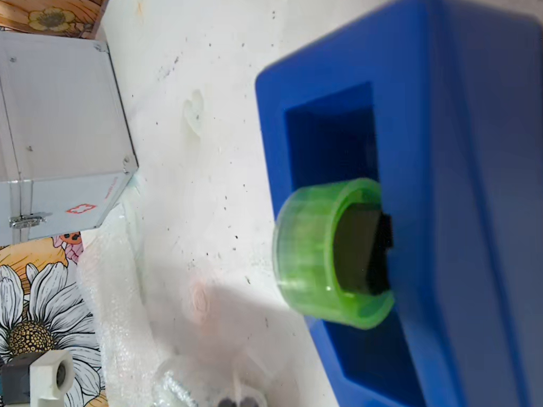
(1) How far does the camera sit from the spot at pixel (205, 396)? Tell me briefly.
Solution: About 234 mm from the camera.
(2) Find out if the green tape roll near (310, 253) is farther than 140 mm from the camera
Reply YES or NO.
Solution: NO
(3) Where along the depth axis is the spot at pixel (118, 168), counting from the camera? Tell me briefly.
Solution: Close to 392 mm.
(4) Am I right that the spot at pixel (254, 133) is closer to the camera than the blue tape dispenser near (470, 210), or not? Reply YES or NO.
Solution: NO
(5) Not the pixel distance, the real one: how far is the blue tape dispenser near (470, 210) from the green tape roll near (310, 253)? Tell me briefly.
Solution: Just about 40 mm.
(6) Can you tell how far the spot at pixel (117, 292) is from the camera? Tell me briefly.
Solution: I'd estimate 567 mm.
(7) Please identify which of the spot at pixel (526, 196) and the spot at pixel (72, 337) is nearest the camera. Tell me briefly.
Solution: The closer one is the spot at pixel (526, 196).
